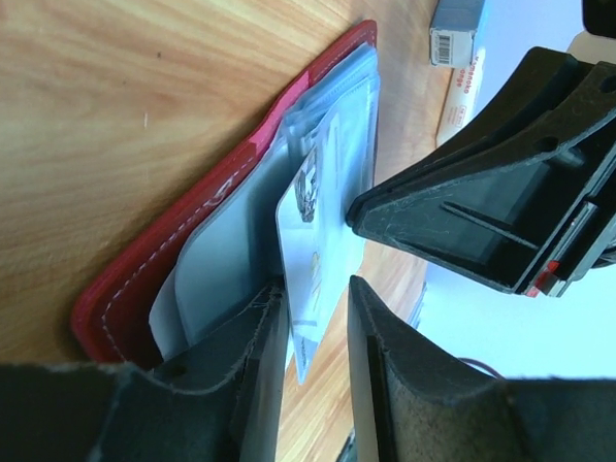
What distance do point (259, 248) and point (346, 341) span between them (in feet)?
0.582

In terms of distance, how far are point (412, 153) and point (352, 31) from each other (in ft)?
0.659

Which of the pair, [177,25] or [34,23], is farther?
[177,25]

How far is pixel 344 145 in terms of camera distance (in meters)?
0.161

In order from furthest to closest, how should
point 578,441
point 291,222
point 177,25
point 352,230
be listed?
point 352,230
point 291,222
point 177,25
point 578,441

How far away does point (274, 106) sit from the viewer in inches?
4.90

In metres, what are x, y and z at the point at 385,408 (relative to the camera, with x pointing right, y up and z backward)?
(0.012, -0.028, -0.070)

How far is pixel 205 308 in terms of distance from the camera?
4.10 inches

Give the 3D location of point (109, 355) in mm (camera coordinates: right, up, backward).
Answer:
(-37, -23, -84)

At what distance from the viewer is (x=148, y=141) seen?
0.086 meters

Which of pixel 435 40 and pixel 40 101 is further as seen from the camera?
pixel 435 40

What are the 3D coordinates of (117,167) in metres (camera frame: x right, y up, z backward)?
(-0.034, 0.011, -0.080)

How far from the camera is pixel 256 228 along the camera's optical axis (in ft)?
0.398

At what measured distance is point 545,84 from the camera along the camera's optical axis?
0.189 metres

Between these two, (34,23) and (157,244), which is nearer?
(34,23)

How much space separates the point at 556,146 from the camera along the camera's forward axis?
165 millimetres

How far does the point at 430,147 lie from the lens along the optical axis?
1.488ft

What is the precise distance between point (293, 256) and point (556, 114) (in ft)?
0.403

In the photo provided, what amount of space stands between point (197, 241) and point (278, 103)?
0.050 meters

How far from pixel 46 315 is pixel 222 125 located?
0.056m

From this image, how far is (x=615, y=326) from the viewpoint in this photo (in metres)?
0.681

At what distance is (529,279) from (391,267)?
194 millimetres

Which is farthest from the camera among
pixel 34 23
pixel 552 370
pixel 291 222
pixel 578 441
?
pixel 552 370
